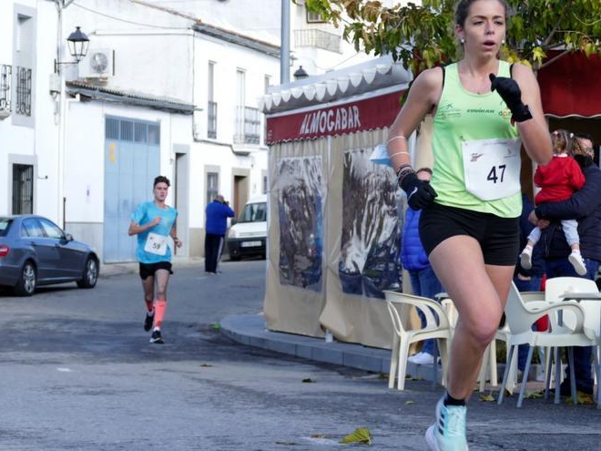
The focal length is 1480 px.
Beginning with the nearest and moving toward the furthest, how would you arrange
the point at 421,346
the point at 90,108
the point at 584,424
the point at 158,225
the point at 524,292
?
the point at 584,424 → the point at 524,292 → the point at 421,346 → the point at 158,225 → the point at 90,108

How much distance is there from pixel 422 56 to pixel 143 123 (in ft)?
94.9

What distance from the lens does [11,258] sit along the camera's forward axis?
25241 millimetres

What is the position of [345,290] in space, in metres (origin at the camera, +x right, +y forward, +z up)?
(0.46, 15.21, -0.66)

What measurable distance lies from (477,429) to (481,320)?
2421 millimetres

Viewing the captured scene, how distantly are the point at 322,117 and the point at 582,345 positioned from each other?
612cm

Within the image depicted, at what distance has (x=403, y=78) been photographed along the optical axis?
13.6m

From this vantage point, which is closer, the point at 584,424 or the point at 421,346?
the point at 584,424

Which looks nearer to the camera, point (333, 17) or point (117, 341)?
point (333, 17)

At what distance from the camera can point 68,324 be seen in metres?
18.8

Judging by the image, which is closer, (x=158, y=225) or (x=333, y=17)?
(x=333, y=17)

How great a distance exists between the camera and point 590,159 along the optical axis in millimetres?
10846

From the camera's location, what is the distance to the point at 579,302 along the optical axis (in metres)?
10.1

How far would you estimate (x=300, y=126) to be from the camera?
16112 millimetres

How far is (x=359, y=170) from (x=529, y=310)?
5.14 m

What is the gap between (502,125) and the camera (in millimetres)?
6126

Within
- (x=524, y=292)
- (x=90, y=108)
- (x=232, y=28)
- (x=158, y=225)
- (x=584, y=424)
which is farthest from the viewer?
(x=232, y=28)

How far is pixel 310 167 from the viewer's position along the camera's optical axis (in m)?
16.0

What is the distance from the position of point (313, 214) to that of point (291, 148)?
90 cm

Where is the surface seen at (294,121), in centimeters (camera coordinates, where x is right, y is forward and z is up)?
(-7, 1628, 114)

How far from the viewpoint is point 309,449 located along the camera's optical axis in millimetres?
7096

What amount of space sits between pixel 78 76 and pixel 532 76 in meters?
35.9

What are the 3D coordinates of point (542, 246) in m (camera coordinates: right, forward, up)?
(1.81, 11.08, -0.16)
